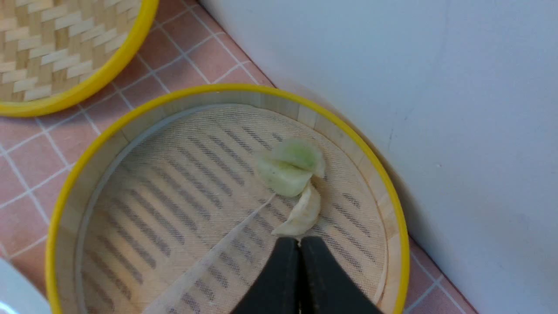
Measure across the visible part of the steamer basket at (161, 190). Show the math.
Actual span ~ 24.7 cm
Edges: (58, 199), (397, 199)
Apparent span = 397 - 58 = 339 px
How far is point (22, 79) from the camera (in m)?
0.382
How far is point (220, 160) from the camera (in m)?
0.341
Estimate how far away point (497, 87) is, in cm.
19.4
